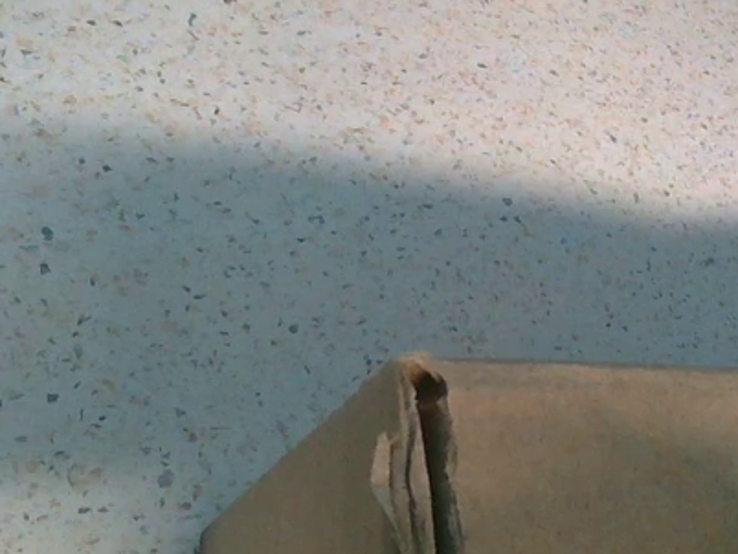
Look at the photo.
The point at 617,393 is at a depth of 3.5 inches.
Seen from the camera, the point at 358,144 lies at a depth of 11.2 inches.
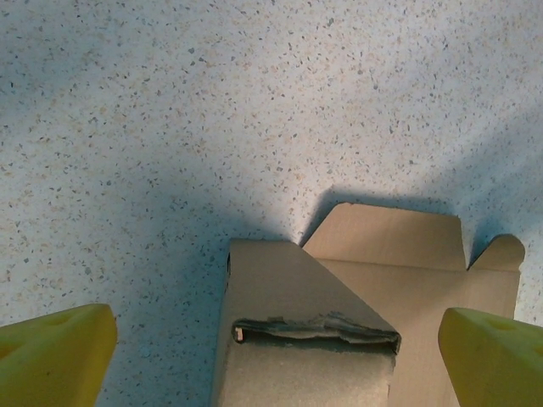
The point at 66,108 is at a depth of 8.7 inches.
Seen from the camera, the point at 76,26 lies at a depth of 8.6 inches.
